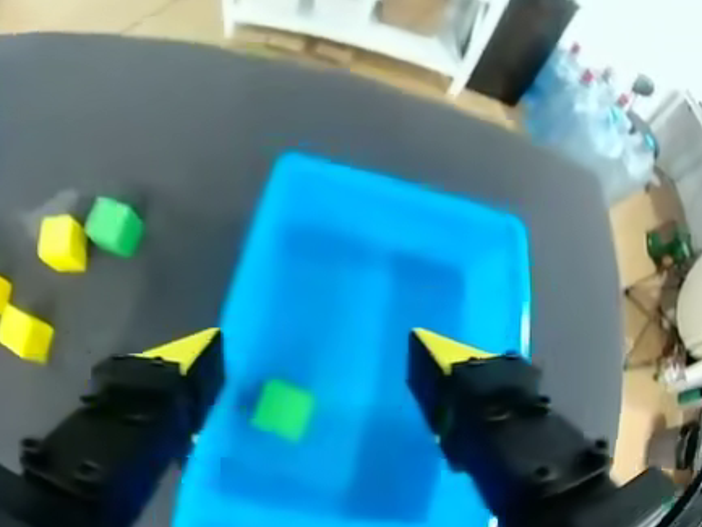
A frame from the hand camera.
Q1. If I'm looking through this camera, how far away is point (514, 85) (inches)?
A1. Approx. 52.8 inches.

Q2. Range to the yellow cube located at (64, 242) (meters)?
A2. Approx. 0.183 meters.

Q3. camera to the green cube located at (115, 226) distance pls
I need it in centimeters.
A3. Approx. 19.9 centimeters.

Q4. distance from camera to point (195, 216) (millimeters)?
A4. Approx. 244 millimeters.

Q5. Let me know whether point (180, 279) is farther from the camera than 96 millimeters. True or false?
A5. True.

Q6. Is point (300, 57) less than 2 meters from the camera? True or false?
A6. True.

